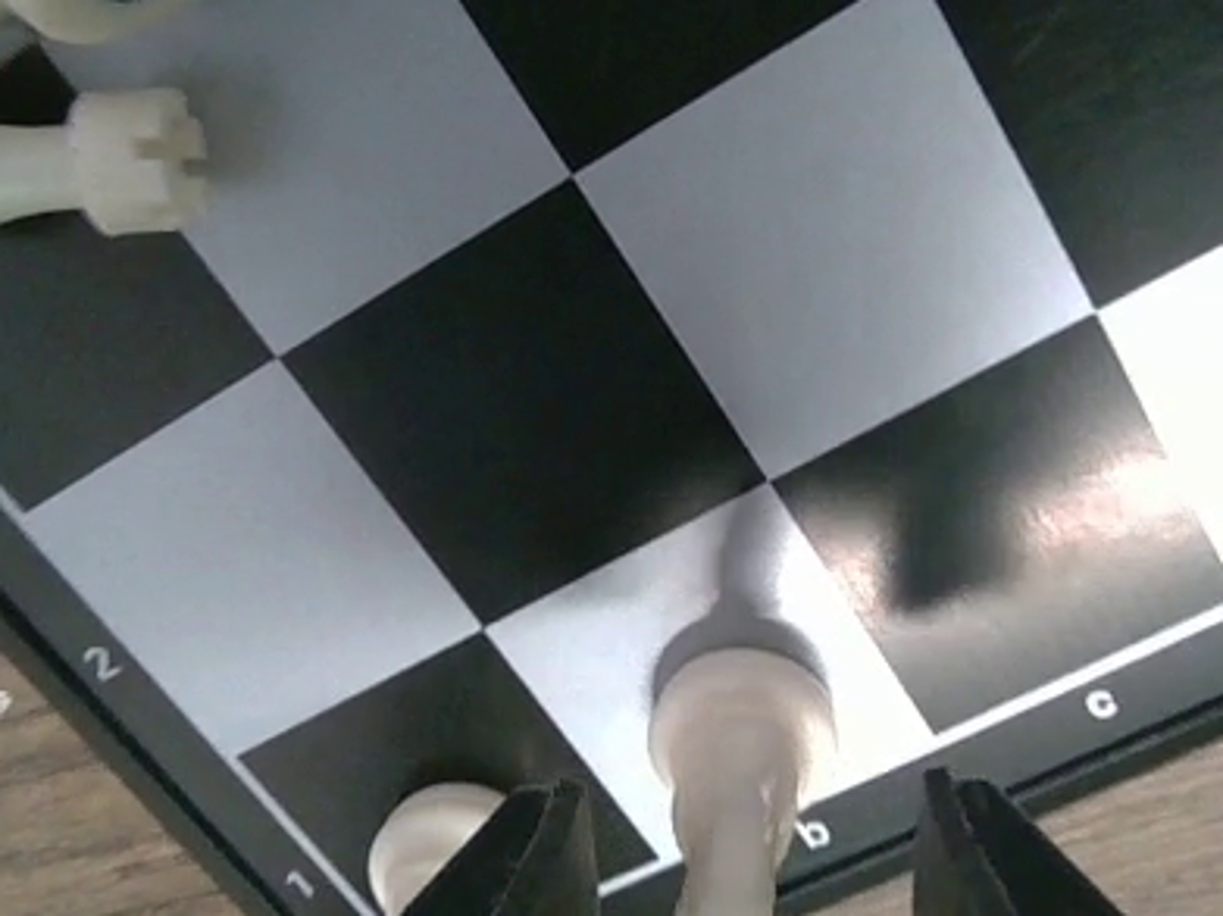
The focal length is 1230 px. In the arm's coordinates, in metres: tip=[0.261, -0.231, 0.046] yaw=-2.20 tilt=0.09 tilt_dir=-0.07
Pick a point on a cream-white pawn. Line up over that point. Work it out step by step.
Cream-white pawn: at (742, 739)
Where the gripper would land: (761, 803)
Offset right in the image ≈ -0.002 m
Offset up in the image ≈ 0.001 m
Image right, in the arm's axes = (cos(yaw), sin(yaw)) = (cos(-2.20), sin(-2.20)) = (-0.589, -0.808)
Image up, in the arm's axes = (-sin(yaw), cos(yaw)) = (0.808, -0.589)
Move = offset right · image right + offset up · image up = -0.002 · (-0.589, -0.808) + 0.001 · (0.808, -0.589) = (0.002, 0.001) m
New position = tip + move = (0.261, -0.231) + (0.002, 0.001) = (0.263, -0.230) m
Length of the move = √(0.002² + 0.001²) = 0.002 m
Lined up already (within 0.02 m)? 0.002 < 0.02, so yes
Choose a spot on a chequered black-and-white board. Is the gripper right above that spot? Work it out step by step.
Chequered black-and-white board: at (1068, 145)
Where the gripper would land: (761, 803)
Offset right in the image ≈ 0.025 m
Offset up in the image ≈ 0.051 m
Image right, in the arm's axes = (cos(yaw), sin(yaw)) = (cos(-2.20), sin(-2.20)) = (-0.589, -0.808)
Image up, in the arm's axes = (-sin(yaw), cos(yaw)) = (0.808, -0.589)
Move = offset right · image right + offset up · image up = 0.025 · (-0.589, -0.808) + 0.051 · (0.808, -0.589) = (0.026, -0.050) m
New position = tip + move = (0.261, -0.231) + (0.026, -0.050) = (0.287, -0.281) m
Length of the move = √(0.026² + (-0.050)²) = 0.056 m
Lined up (within 0.02 m)? 0.056 ≥ 0.02, so no
